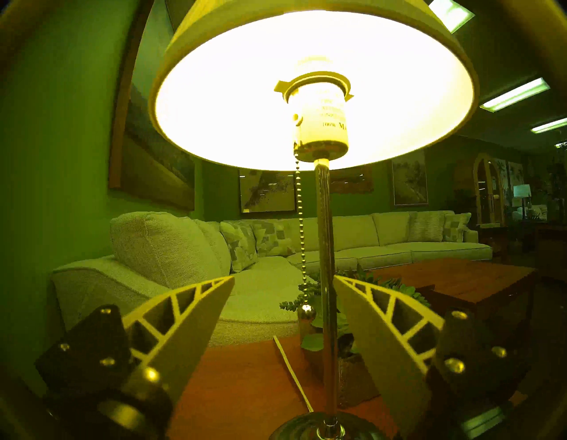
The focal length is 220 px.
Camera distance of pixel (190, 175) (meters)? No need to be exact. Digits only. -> 1.9
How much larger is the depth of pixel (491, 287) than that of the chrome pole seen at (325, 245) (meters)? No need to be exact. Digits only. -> 0.8
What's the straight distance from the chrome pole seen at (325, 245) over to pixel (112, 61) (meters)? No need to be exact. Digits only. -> 1.1
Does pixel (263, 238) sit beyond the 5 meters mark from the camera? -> No.
